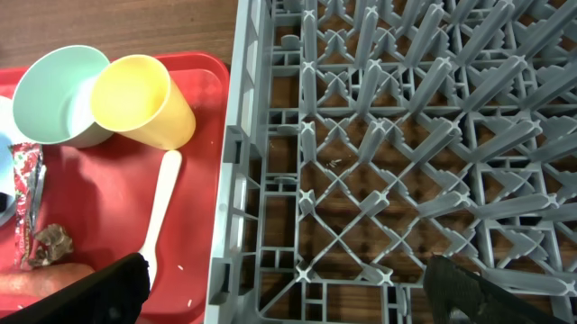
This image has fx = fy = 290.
Does the white spoon lie left or right of the jaws? -> left
How far in the gripper's pointing direction does the white spoon lie beyond the fingertips? -> 21.8 cm
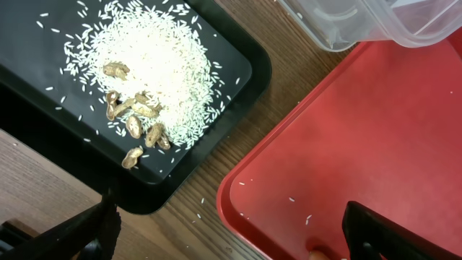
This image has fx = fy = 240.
Does the black tray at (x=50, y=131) lie left or right of the jaws? -> left
How far in the gripper's pointing direction does the black tray lie beyond the fingertips? -> 12.6 cm
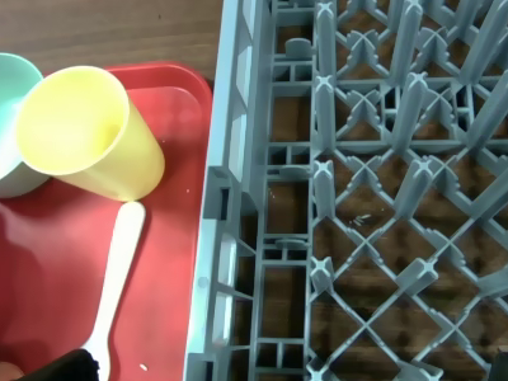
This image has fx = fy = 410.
Does the white spoon at (x=131, y=219) lie left or right of the jaws? -> left
How far in the gripper's pointing direction does the white spoon at (x=131, y=219) lie beyond the fingertips? -> 21.5 cm
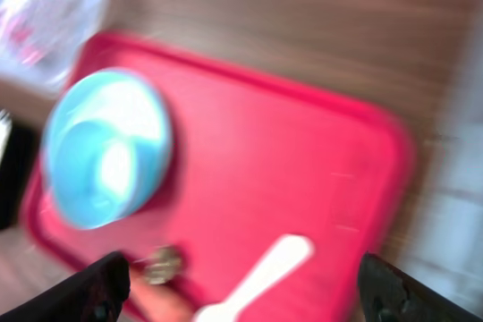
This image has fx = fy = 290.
Does the white spoon lie left or right of the jaws? -> right
How far in the gripper's pointing direction does the white spoon lie beyond the fingertips? -> 14.7 cm
